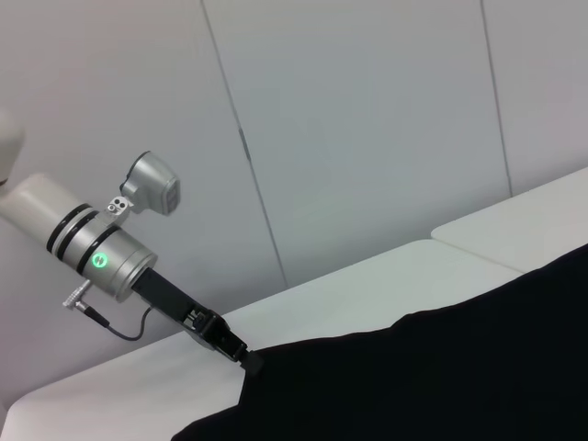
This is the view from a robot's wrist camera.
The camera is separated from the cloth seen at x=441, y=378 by 18.8 inches.
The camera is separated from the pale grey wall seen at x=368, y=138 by 31.8 inches.
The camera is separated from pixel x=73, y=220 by 18.6 inches.
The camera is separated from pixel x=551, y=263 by 24.7 inches.
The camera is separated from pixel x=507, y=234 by 29.1 inches.
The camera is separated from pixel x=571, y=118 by 35.5 inches.
